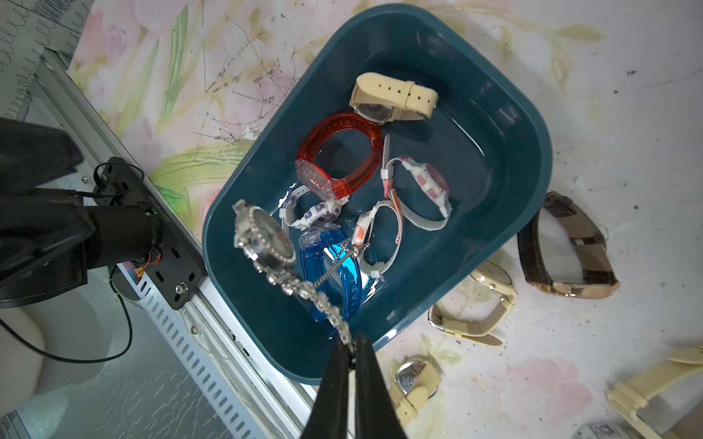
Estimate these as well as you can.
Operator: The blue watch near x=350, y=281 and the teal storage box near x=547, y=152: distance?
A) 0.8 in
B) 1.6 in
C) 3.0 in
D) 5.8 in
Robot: D
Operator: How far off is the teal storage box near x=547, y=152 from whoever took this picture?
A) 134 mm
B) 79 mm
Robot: A
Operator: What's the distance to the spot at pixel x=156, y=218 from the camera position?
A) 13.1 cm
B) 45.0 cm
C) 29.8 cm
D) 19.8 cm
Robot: C
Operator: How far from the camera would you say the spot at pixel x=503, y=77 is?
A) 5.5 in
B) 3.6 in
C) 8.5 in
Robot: A
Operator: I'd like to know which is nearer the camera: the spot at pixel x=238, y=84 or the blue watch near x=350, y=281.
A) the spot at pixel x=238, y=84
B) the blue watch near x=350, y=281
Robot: B
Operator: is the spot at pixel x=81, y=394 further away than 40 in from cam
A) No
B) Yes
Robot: A
